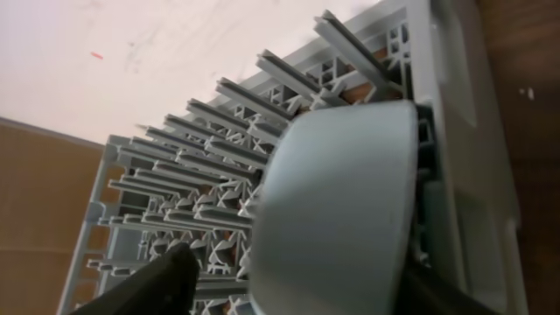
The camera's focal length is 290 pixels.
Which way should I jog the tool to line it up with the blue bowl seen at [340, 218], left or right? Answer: Right
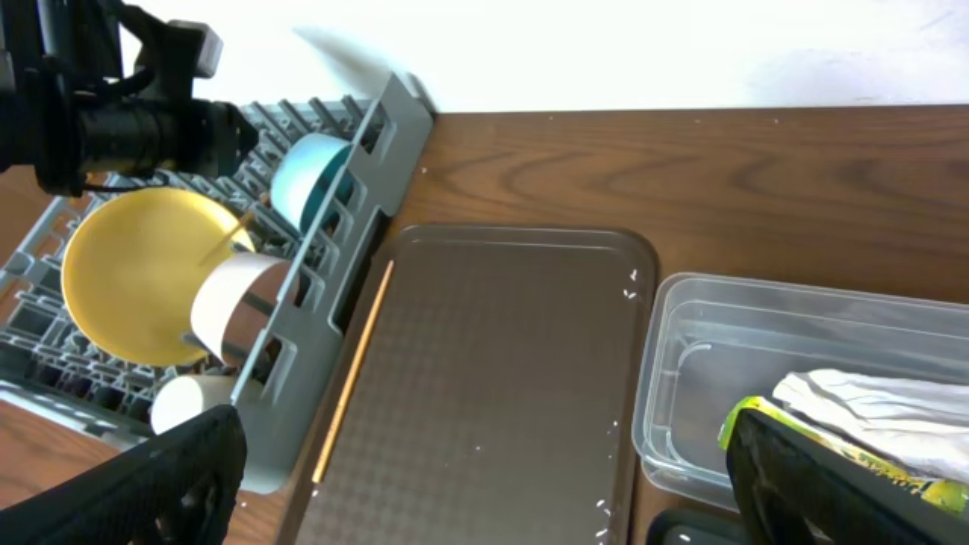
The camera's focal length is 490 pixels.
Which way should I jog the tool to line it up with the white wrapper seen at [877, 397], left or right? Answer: Right
